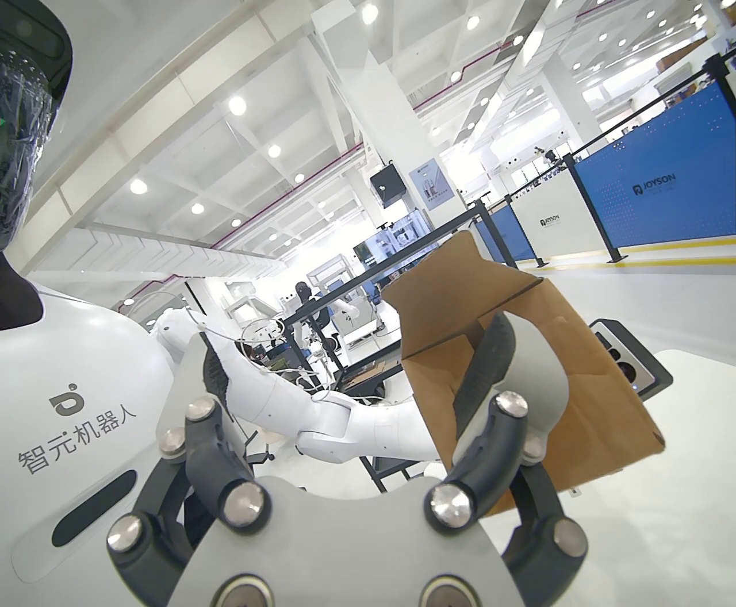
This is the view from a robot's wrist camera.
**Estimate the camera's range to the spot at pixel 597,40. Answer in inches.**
149.9 in.

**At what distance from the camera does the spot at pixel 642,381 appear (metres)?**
0.201 m.

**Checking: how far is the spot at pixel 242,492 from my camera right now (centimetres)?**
5.6 cm.

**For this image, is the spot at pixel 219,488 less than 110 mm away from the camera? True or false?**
True.

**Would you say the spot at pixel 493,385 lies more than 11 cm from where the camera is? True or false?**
False.

